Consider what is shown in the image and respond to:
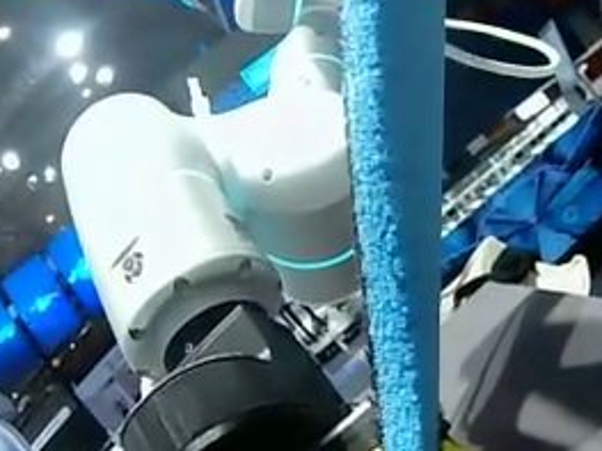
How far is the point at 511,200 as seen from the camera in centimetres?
223.0

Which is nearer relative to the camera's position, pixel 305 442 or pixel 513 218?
pixel 305 442

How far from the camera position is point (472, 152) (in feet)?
7.790

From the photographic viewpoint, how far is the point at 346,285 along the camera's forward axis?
1.166 ft

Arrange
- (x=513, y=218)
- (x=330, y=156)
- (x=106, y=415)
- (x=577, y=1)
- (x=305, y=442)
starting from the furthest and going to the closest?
1. (x=106, y=415)
2. (x=577, y=1)
3. (x=513, y=218)
4. (x=330, y=156)
5. (x=305, y=442)

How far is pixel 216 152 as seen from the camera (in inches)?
11.91

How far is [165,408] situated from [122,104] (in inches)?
9.06

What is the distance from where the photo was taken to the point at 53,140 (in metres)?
5.238

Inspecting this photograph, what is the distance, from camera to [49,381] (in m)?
5.495

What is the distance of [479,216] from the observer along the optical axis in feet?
7.365

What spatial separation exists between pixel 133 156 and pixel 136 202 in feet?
0.119

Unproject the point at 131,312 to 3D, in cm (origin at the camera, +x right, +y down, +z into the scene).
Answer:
(-8.3, 3.9, 22.1)

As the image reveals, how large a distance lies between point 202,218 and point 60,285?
6.185 metres

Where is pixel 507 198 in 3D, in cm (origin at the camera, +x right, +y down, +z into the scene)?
(100.4, -14.7, 223.4)

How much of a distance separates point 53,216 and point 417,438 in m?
6.433

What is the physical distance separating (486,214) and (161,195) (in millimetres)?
2212

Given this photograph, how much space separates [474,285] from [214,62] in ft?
5.827

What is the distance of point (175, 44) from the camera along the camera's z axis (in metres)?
5.083

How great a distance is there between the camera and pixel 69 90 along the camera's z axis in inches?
194.23

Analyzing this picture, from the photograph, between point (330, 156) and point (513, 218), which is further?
point (513, 218)

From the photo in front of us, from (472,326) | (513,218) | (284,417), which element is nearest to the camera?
(284,417)

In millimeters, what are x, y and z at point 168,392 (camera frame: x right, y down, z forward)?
(-47, 53, 151)

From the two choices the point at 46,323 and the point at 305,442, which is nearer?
the point at 305,442
